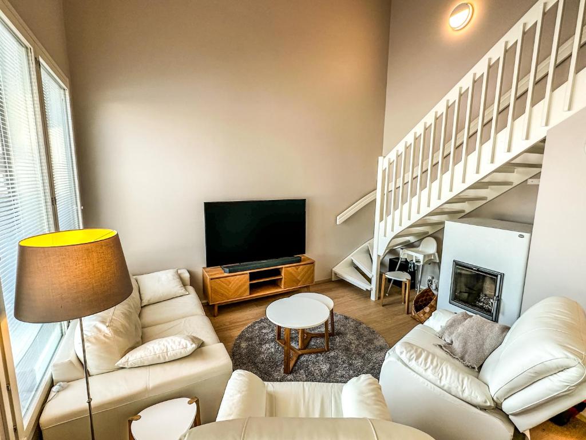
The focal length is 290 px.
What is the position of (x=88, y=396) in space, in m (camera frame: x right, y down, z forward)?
(-0.92, 0.80, 1.33)

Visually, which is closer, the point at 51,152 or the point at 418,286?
the point at 51,152

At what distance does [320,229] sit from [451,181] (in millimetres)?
1850

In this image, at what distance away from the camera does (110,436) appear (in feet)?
5.09

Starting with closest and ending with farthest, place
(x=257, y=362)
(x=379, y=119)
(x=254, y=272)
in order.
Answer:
(x=257, y=362) → (x=254, y=272) → (x=379, y=119)

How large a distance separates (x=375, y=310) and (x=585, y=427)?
6.06 ft

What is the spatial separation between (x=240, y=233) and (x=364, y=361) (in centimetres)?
190

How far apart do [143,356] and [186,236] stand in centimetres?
178

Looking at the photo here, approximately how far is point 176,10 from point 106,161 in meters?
1.69

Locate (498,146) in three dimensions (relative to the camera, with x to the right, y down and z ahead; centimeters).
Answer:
(170, -60, 243)

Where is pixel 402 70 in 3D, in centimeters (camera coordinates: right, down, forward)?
(155, -212, 416)

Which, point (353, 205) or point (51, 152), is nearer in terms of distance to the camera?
point (51, 152)

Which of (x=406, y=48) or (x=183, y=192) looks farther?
(x=406, y=48)

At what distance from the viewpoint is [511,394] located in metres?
1.34

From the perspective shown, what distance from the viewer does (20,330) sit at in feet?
4.51

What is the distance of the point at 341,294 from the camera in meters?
3.93

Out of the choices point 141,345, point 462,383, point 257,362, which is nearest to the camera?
point 462,383

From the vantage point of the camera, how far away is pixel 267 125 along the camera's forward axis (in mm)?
3602

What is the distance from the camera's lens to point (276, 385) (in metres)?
1.63

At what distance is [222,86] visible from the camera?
3.29 m

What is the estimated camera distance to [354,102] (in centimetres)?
415

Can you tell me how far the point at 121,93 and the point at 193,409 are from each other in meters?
2.83

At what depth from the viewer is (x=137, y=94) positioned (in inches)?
115
